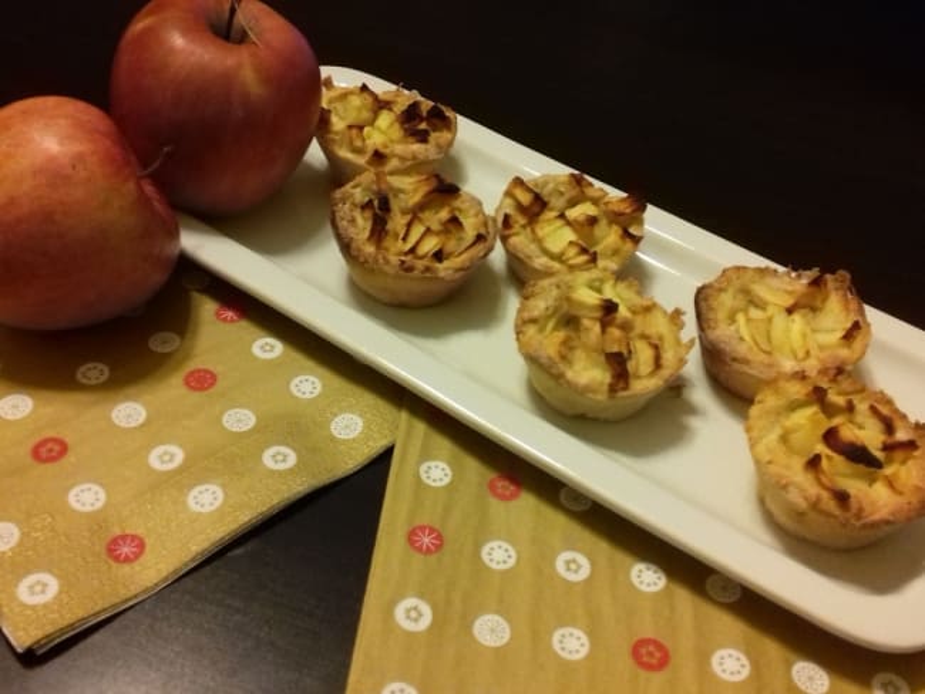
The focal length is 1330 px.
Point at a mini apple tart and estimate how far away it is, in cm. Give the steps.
Location: (779, 324)
Endpoints: (699, 330), (867, 320)
Size in pixels = √((867 − 699)² + (330 − 320)²) = 168 px
Actual size ≈ 6.3 cm
Depth = focal length × actual size ÷ size in pixels = 1330 × 6.3 ÷ 168 = 49.9 cm
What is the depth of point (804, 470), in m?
0.445
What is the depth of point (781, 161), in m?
0.659
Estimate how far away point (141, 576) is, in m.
0.417
